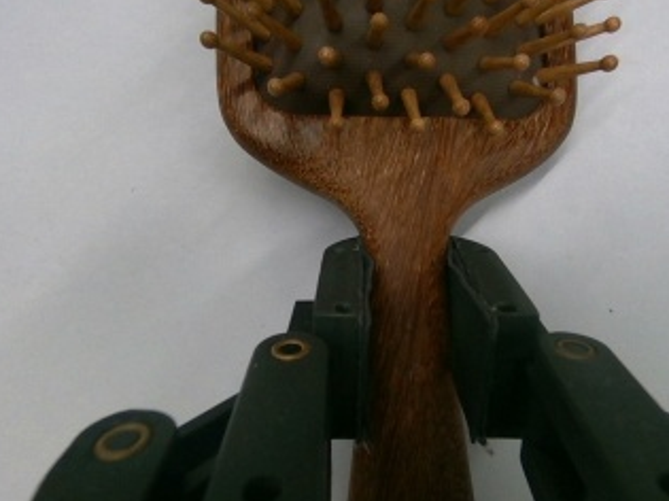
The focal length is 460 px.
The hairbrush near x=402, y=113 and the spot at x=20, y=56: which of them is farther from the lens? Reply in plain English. Between the hairbrush near x=402, y=113 and the spot at x=20, y=56, the one lying at greater depth is the spot at x=20, y=56.
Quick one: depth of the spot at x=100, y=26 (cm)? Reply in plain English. The distance between the lens and the spot at x=100, y=26 is 13.7 cm.
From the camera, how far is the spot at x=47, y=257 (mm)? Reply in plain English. The spot at x=47, y=257 sits 128 mm from the camera.
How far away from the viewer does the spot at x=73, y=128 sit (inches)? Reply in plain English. Looking through the camera, the spot at x=73, y=128 is about 5.2 in away.
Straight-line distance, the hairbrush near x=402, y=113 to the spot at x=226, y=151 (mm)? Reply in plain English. The segment joining the hairbrush near x=402, y=113 and the spot at x=226, y=151 has a length of 56 mm.
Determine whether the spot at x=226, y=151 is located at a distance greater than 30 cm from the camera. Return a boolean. False
